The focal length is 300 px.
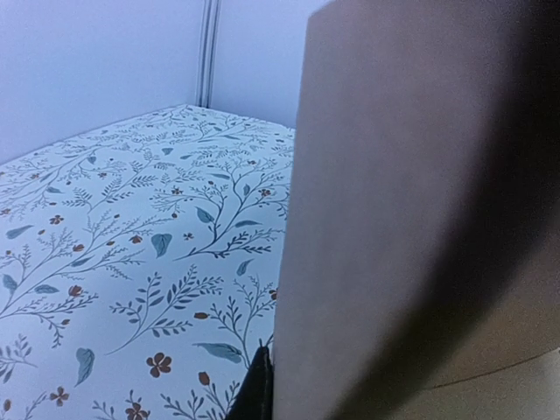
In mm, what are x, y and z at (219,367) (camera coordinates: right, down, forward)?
(-36, 100, 163)

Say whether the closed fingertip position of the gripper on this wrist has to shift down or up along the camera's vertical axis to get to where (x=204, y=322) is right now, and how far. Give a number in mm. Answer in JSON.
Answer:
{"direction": "down", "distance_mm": 28}

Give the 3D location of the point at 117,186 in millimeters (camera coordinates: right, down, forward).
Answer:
(-192, -23, 325)

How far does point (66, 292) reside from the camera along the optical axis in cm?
18.3

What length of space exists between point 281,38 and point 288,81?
0.105 m

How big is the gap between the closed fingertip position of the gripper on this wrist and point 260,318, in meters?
0.114

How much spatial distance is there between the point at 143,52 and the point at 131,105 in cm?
11.6

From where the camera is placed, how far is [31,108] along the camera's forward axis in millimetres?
352

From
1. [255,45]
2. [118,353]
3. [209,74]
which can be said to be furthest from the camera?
[209,74]

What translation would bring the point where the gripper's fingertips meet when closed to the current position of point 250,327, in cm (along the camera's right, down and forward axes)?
(-1.9, 3.1, 10.1)

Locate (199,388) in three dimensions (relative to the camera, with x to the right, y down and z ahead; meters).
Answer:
(-0.046, 0.106, 0.148)

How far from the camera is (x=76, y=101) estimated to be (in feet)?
1.418

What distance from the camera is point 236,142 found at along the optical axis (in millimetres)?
509

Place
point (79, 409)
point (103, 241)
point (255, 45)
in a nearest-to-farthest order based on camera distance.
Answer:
point (79, 409) → point (103, 241) → point (255, 45)

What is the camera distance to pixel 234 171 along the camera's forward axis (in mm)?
404

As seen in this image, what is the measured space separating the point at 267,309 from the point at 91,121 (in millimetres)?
498

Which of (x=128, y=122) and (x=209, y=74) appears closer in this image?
(x=128, y=122)

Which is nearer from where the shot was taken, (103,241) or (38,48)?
(103,241)

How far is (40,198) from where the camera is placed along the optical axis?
277mm

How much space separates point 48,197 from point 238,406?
0.345m

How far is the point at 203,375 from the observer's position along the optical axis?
0.512ft

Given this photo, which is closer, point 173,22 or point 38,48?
point 38,48

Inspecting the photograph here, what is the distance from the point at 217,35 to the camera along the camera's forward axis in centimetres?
67.9

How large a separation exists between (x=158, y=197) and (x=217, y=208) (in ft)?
0.229

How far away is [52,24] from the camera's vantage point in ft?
1.061
